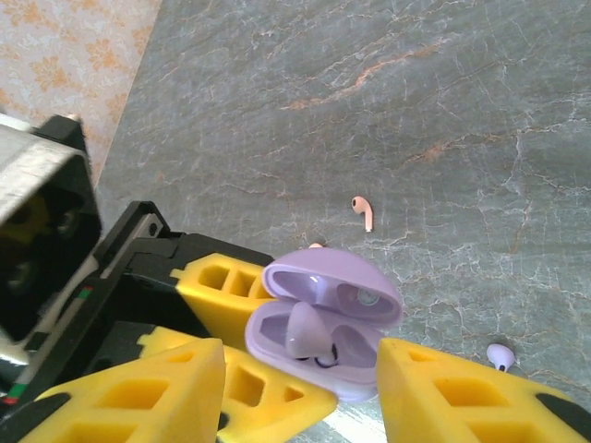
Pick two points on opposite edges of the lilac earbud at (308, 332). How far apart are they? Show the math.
Real size ≈ 1.5 cm
Edges: (287, 326), (332, 340)
Size in pixels = √((332 - 287)² + (340 - 326)²) = 47 px
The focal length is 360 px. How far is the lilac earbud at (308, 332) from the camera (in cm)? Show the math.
Distance from the camera = focal length × real size / size in pixels = 360 × 1.5 / 47 = 11.5 cm
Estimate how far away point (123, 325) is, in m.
0.122
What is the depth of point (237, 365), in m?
0.117
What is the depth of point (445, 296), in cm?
27.5
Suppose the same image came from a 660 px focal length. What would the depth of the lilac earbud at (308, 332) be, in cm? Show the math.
Distance from the camera = focal length × real size / size in pixels = 660 × 1.5 / 47 = 21.1 cm
